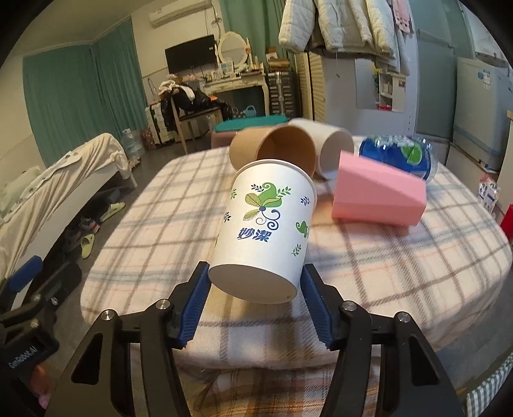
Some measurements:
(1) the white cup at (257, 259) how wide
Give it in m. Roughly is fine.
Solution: 0.05 meters
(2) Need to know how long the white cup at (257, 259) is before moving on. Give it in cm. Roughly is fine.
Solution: 9 centimeters
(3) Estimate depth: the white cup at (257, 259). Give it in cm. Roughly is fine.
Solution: 9 centimeters
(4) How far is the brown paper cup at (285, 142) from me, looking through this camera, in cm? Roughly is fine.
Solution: 24 centimeters
